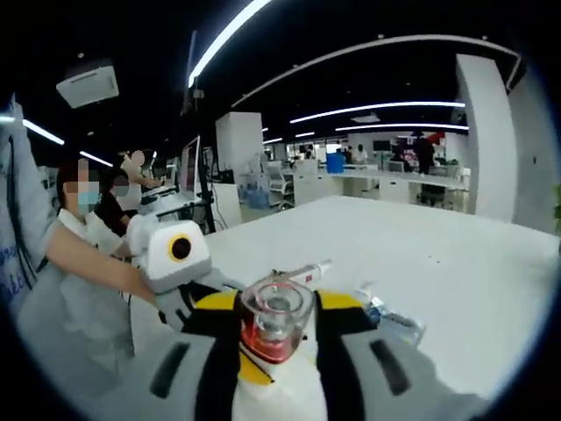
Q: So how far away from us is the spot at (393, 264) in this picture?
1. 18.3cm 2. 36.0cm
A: 2.
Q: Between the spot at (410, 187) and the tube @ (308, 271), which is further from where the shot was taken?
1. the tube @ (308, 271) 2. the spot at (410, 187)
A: 2.
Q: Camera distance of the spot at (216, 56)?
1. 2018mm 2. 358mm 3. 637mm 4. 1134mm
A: 1.
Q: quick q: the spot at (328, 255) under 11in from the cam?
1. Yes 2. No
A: 2.
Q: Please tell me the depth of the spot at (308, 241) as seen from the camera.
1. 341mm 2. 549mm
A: 2.
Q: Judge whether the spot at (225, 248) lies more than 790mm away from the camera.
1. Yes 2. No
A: 2.
